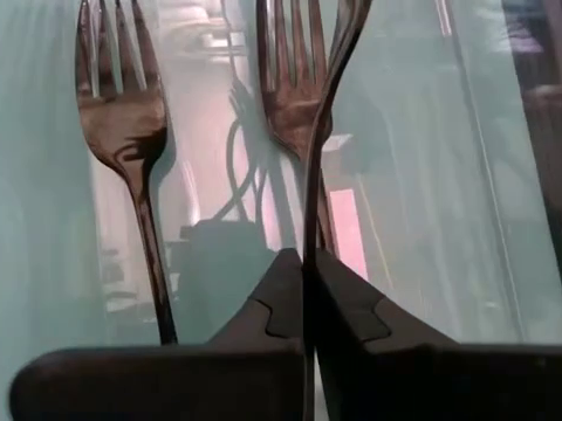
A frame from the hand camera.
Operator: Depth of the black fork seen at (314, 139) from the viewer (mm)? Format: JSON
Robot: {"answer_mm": 134}
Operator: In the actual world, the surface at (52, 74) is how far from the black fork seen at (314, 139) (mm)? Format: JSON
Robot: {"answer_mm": 93}
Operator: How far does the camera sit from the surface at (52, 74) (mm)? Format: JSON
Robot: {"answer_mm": 127}
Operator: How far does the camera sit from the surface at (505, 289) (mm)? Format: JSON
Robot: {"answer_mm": 149}
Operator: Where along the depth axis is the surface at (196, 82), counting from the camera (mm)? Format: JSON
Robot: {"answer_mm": 136}
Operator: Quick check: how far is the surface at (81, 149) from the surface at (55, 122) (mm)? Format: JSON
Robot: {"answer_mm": 13}
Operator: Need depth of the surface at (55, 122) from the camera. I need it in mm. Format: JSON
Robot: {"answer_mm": 126}
